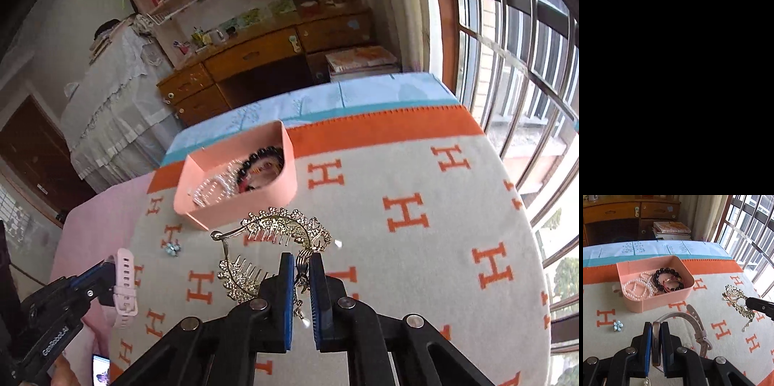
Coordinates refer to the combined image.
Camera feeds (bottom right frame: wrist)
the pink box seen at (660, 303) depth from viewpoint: 287 mm.
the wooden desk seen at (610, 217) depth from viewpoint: 804 mm.
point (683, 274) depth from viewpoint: 356 mm.
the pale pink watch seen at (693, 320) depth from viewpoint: 139 mm.
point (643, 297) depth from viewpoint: 301 mm.
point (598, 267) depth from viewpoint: 333 mm.
